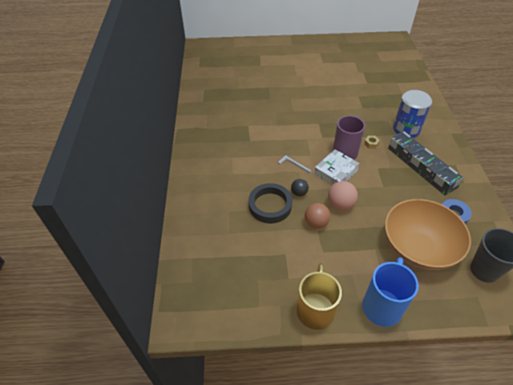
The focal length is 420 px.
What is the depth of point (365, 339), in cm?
77.3
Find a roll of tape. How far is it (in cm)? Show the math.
Location: (270, 216)
Edges: (248, 203), (292, 203)
Span in the image = 292 - 248 = 44 px
Actual span ≈ 9.9 cm
Depth = focal length · actual span / span in the image = 420 · 9.9 / 44 = 94.5 cm
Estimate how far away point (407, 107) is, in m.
1.055
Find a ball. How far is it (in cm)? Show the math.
Location: (317, 216)
Edges: (304, 215), (329, 215)
Span in the image = 329 - 304 = 25 px
Actual span ≈ 5.3 cm
Depth = focal length · actual span / span in the image = 420 · 5.3 / 25 = 89.0 cm
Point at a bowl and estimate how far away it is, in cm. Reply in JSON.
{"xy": [427, 234], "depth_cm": 91.7}
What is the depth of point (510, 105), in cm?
262.1
